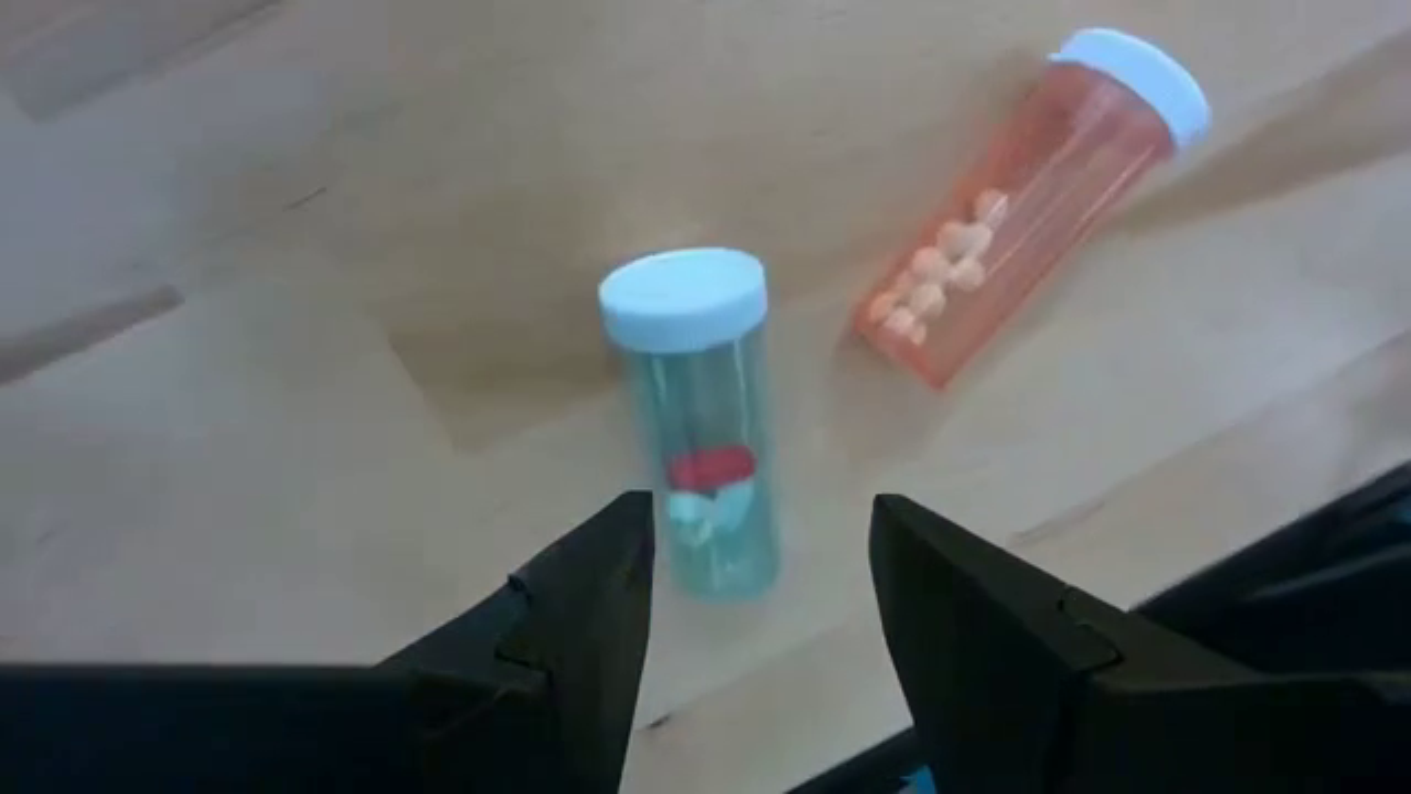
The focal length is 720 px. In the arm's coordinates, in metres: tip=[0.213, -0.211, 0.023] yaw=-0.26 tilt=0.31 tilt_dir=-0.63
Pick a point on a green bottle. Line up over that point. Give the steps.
Green bottle: pixel (704, 420)
Where the gripper would land: (709, 421)
Offset right in the picture ≈ -0.001 m
Offset up in the picture ≈ 0.001 m
Picture right, in the arm's axes = (cos(yaw), sin(yaw)) = (cos(-0.26), sin(-0.26)) = (0.966, -0.257)
Picture up, in the arm's axes = (-sin(yaw), cos(yaw)) = (0.257, 0.966)
Move = offset right × picture right + offset up × picture up = -0.001 × (0.966, -0.257) + 0.001 × (0.257, 0.966) = (-0.001, 0.001) m
Goal = tip + move = (0.213, -0.211) + (-0.001, 0.001) = (0.212, -0.210) m
Length of the move = √((-0.001)² + 0.001²) = 0.001 m
Lined up to begin with (within 0.02 m)? 0.001 < 0.02, so yes
